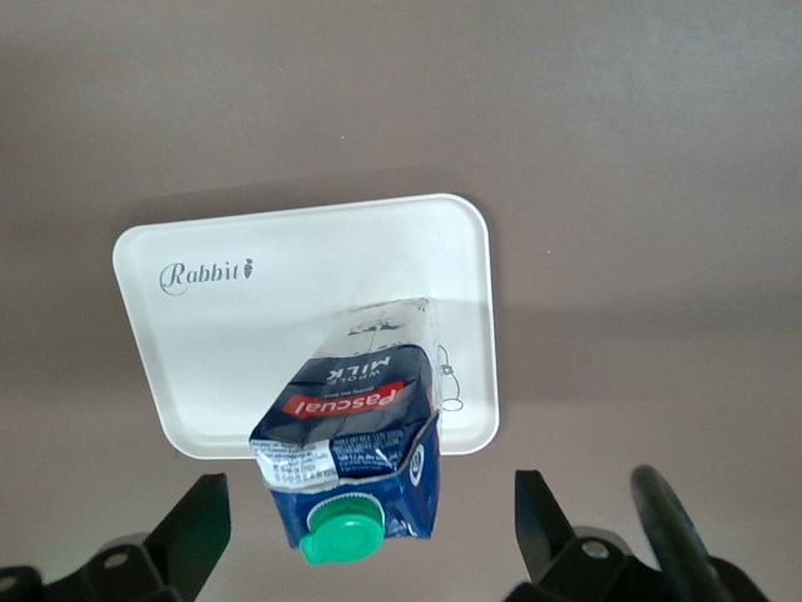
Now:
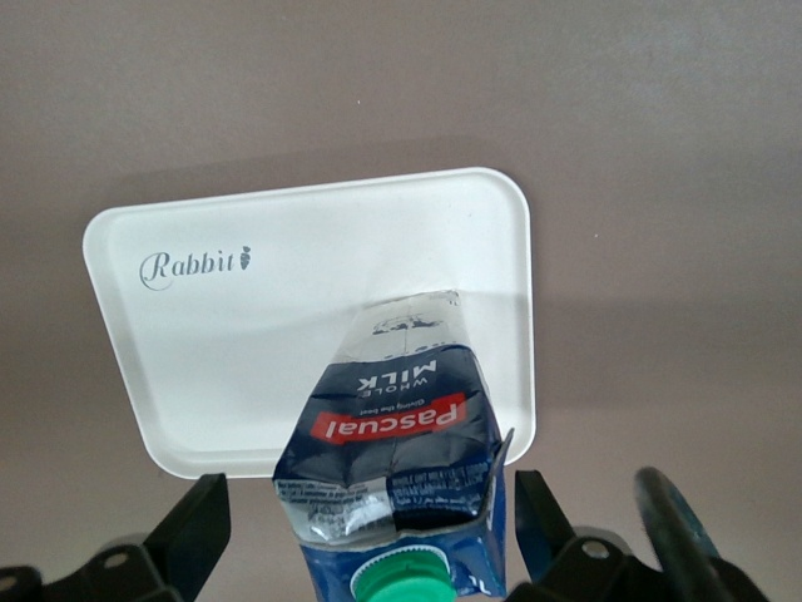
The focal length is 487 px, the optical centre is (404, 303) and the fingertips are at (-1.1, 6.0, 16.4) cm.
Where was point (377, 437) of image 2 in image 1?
[334, 413]
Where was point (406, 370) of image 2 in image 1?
[367, 364]
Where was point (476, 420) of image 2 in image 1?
[404, 401]
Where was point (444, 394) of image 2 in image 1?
[389, 382]
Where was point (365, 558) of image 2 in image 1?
[316, 500]
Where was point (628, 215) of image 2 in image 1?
[577, 233]
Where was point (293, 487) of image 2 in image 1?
[264, 445]
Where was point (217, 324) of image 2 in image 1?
[224, 324]
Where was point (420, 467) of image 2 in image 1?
[355, 432]
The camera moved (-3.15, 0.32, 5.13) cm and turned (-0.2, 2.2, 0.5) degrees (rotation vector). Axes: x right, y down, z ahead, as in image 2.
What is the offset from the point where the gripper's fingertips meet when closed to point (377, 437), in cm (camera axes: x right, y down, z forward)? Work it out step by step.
Match in image 1: (334, 413)
Lens distortion: small
Without the rotation = (334, 413) rotated by (0.2, -2.2, -0.5) degrees = (316, 413)
Parallax in x = 316 - 377 = -61 px
Pixels from centre = 316 - 404 = -88 px
Depth = (focal length * move right - pixels from centre * move ahead) / parallax = (487 * (-3.15) - (-88) * 5.13) / (-61) = (-1534.05 - (-451.44)) / (-61) = -1082.61 / (-61) = 17.7 cm
Right of the camera = (x - centre x) * depth / focal length = (377 - 404) * 17.7 / 487 = -1.0 cm
Down from the camera = (y - centre y) * depth / focal length = (437 - 303) * 17.7 / 487 = 4.9 cm
Offset = (right, down, depth) - fingertips = (-1.0, 4.9, 17.7) - (-1.1, 6.0, 16.4) = (0.1, -1.1, 1.3) cm
Is that point where the fingertips would close? maybe
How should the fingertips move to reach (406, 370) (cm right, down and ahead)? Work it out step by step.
Match in image 1: (367, 364)
Lens distortion: small
Without the rotation = (367, 364) rotated by (0.2, -2.2, -0.5) degrees = (349, 363)
Parallax in x = 349 - 406 = -57 px
Pixels from centre = 349 - 404 = -55 px
Depth = (focal length * move right - pixels from centre * move ahead) / parallax = (487 * (-3.15) - (-55) * 5.13) / (-57) = (-1534.05 - (-282.15)) / (-57) = -1251.9 / (-57) = 22.0 cm
Right of the camera = (x - centre x) * depth / focal length = (406 - 404) * 22.0 / 487 = 0.1 cm
Down from the camera = (y - centre y) * depth / focal length = (370 - 303) * 22.0 / 487 = 3.0 cm
Offset = (right, down, depth) - fingertips = (0.1, 3.0, 22.0) - (-1.1, 6.0, 16.4) = (1.2, -3.0, 5.6) cm
Is that point where the fingertips would close? no
